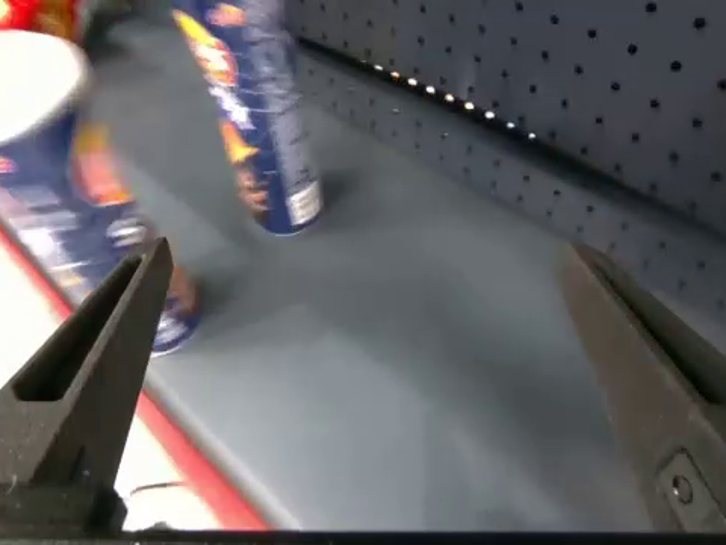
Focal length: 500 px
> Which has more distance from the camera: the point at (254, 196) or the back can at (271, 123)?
The point at (254, 196) is further away.
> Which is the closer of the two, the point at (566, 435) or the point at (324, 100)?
The point at (566, 435) is the nearer one.
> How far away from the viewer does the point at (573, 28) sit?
Estimated at 0.334 m.
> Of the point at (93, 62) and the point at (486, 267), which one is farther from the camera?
That's the point at (93, 62).
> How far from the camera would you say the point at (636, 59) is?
Maybe 0.326 m.
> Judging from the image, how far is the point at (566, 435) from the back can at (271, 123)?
Around 0.278 m, point to point.
